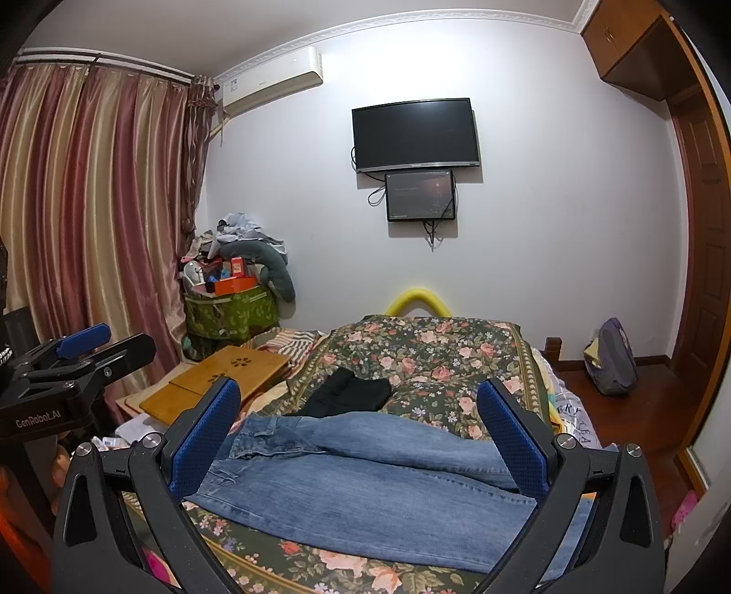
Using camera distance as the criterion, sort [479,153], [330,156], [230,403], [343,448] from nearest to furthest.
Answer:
[230,403], [343,448], [479,153], [330,156]

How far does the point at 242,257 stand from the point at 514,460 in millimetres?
1864

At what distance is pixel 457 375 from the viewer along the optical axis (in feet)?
2.34

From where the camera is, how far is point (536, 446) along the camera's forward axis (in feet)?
0.22

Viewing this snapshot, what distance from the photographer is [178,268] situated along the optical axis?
1.72 metres

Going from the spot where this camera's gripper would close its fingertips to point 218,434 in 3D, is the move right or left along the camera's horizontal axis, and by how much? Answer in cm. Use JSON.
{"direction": "left", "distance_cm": 5.2}

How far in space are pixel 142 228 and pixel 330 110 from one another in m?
1.44

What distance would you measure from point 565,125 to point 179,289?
9.090 feet

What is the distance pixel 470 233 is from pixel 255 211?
57.77 inches

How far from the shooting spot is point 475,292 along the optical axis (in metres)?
1.57

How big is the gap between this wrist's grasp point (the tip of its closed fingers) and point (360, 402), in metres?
0.60

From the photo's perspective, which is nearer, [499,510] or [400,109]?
[499,510]

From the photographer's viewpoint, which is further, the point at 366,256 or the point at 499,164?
the point at 366,256

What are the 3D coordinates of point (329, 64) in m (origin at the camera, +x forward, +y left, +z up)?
(1.417, 0.194, 1.637)

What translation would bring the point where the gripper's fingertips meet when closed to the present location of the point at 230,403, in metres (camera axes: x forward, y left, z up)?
(-0.031, 0.051, -0.003)

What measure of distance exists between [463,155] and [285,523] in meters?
1.65

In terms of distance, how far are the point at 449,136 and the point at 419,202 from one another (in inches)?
16.94

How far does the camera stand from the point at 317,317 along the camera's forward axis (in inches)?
76.71

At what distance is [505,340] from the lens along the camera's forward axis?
767mm

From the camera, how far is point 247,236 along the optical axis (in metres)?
1.75

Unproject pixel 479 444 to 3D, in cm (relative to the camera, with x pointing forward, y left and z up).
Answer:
(43.3, -22.0, -25.5)

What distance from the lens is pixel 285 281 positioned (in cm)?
183.7

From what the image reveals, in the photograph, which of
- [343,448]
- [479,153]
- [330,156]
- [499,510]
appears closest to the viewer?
[499,510]

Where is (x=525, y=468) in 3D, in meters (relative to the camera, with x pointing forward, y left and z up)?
(0.068, -0.054, -0.053)

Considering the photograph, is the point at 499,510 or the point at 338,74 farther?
the point at 338,74

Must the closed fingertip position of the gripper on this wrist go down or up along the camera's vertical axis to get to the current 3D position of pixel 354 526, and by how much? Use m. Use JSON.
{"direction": "down", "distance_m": 0.218}

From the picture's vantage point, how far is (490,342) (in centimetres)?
78.4
